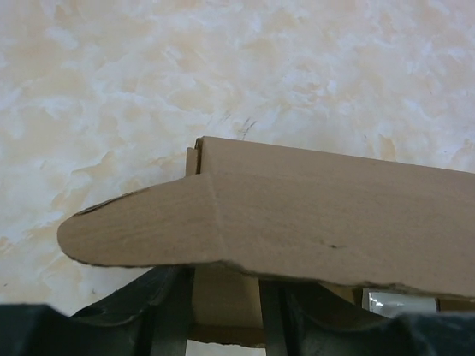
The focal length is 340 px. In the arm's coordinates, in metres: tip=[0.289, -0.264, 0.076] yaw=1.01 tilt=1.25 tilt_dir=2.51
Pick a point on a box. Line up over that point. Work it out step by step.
Box: pixel (347, 222)
Where the gripper would land: (224, 248)
Offset right in the image ~ 0.028 m
Offset up in the image ~ -0.005 m, ignoring height (the point only appears above the landing spot because of the viewpoint)
Image right, in the arm's axes = (cos(yaw), sin(yaw)) = (cos(1.01), sin(1.01)) = (0.532, 0.847)
Image up, in the arm's axes = (-sin(yaw), cos(yaw)) = (-0.847, 0.532)
Move = offset right * image right + offset up * image up = 0.028 * (0.532, 0.847) + (-0.005) * (-0.847, 0.532) = (0.019, 0.021) m
New position = tip + move = (0.289, -0.264) + (0.019, 0.021) = (0.308, -0.243) m
Length of the move = sqrt(0.019**2 + 0.021**2) = 0.028 m
Lined up already (within 0.02 m)? 0.028 >= 0.02, so no
